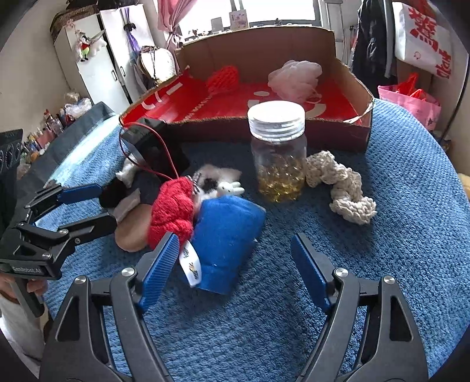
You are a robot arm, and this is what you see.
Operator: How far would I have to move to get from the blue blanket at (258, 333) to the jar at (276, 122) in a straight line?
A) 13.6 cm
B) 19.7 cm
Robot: A
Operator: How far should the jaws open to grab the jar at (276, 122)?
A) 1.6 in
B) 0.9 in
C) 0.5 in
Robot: A
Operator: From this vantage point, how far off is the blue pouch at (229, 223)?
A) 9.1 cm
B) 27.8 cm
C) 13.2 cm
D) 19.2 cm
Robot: C
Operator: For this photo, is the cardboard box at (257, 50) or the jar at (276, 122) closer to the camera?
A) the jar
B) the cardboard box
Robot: A
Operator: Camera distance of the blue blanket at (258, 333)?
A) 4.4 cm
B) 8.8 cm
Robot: B
